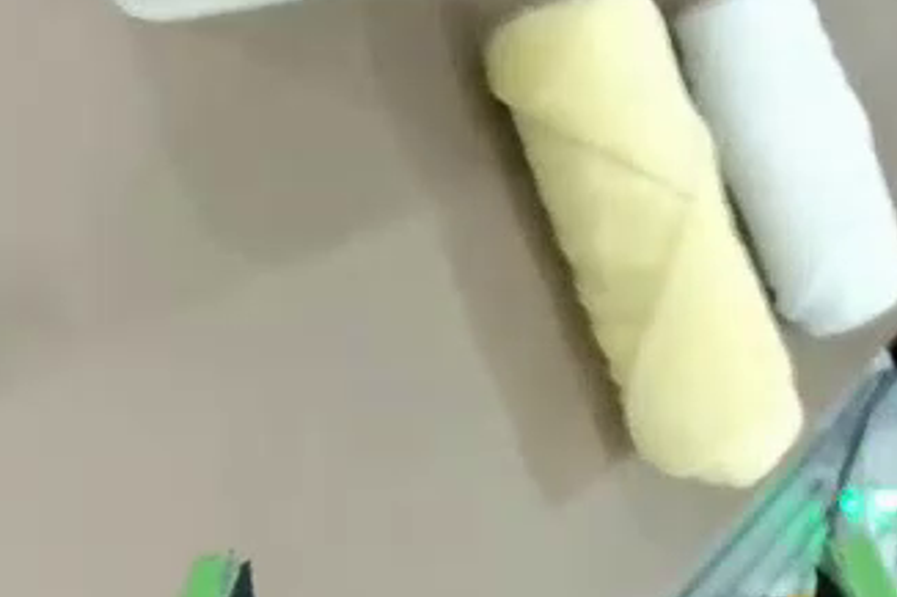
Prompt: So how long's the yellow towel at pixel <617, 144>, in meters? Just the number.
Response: 0.220

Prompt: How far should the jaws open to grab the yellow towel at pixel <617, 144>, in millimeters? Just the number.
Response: 72

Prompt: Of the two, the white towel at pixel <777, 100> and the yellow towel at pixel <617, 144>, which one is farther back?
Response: white towel

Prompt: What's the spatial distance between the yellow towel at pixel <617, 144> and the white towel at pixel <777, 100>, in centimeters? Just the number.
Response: 16.5

